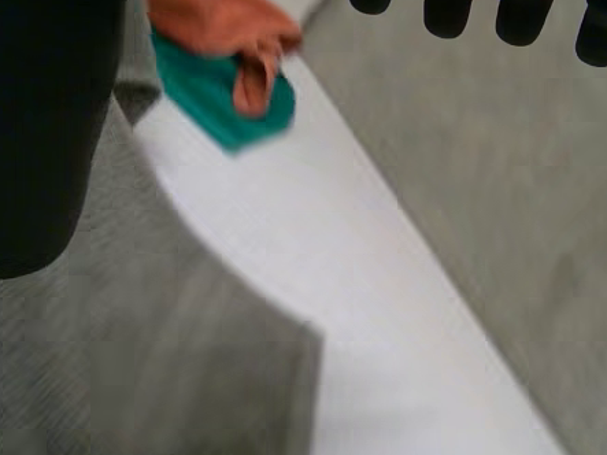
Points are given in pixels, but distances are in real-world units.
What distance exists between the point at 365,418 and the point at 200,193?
197 mm

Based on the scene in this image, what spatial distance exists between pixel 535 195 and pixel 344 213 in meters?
0.207

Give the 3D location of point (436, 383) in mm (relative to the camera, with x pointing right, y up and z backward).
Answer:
(106, -124, -425)

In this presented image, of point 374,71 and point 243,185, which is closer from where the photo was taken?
point 243,185

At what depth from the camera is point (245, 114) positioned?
523 mm

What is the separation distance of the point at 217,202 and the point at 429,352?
0.216m

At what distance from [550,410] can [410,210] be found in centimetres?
28.4

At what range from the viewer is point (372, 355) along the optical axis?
1.310ft

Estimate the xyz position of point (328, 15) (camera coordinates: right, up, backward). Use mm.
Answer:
(40, 337, -856)

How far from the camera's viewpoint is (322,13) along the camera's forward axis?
868 millimetres

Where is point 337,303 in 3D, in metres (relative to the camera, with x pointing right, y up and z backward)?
(0.027, -0.059, -0.422)

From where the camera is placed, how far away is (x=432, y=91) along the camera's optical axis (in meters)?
0.691

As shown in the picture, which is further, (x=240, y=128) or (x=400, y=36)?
(x=400, y=36)

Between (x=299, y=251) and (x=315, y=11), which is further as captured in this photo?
(x=315, y=11)

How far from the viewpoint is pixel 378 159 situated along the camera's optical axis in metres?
0.734

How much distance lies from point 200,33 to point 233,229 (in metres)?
0.220

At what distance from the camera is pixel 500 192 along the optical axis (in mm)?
592

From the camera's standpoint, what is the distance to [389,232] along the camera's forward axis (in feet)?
1.912

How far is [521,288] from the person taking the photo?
1.801 ft

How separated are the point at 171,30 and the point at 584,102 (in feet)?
1.371

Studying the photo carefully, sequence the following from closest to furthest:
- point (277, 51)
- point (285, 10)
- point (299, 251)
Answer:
1. point (299, 251)
2. point (277, 51)
3. point (285, 10)

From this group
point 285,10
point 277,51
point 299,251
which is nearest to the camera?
point 299,251

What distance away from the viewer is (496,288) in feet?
1.880
